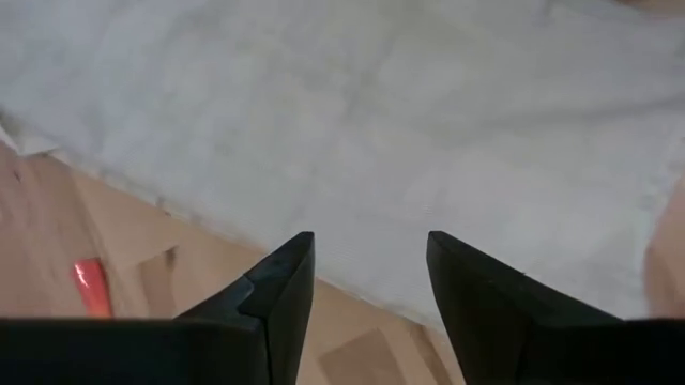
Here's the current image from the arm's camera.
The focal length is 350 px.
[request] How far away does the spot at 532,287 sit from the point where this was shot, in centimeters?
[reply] 7.2 centimeters or so.
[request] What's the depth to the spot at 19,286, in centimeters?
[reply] Looks like 21.5 centimeters.
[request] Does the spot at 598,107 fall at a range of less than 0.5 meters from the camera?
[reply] Yes
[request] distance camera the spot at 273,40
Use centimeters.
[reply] Somewhere near 22.7 centimeters.
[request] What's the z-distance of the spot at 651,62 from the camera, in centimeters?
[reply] 23.1 centimeters, roughly.
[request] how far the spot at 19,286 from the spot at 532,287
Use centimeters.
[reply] My estimate is 28.1 centimeters.
